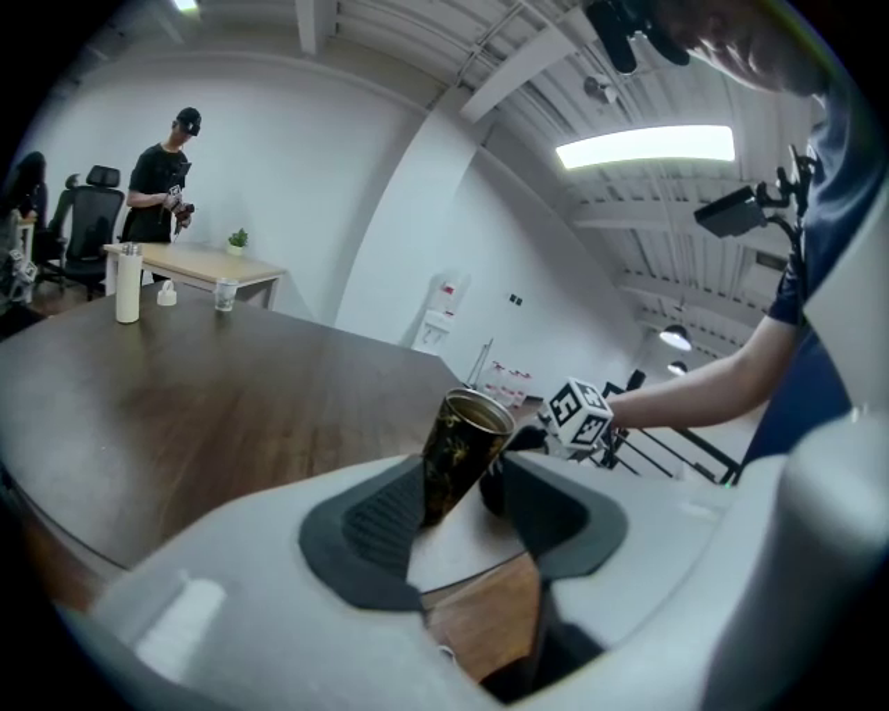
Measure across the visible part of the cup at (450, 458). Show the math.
Real size ≈ 7.1 cm
Edges: (423, 446), (482, 472)
Size in pixels = √((482 - 423)² + (472 - 446)²) = 64 px
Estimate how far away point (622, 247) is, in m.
2.36
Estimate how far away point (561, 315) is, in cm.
275.0
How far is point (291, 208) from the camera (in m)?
1.22
